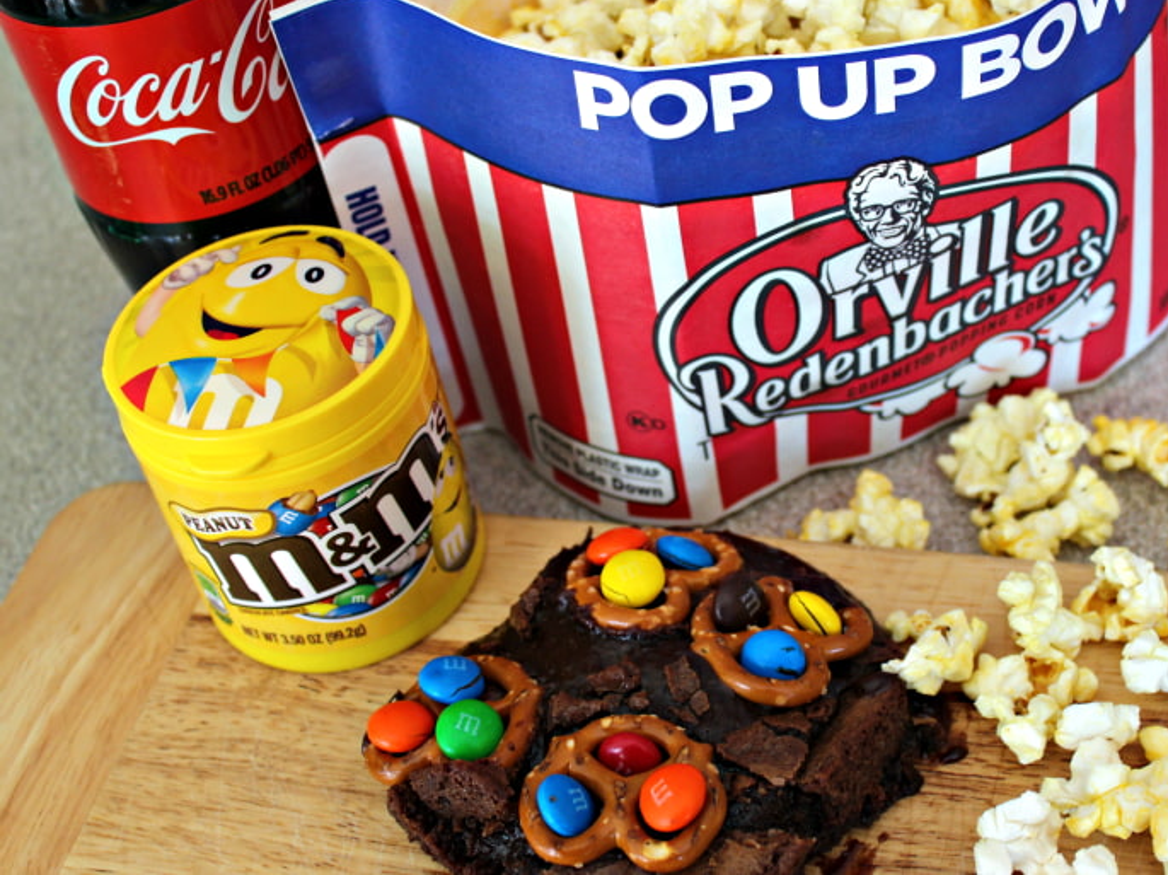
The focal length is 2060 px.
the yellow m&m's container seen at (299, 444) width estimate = 2.4 inches.
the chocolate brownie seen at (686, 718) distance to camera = 15.9 inches.
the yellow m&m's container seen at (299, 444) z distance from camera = 15.9 inches.
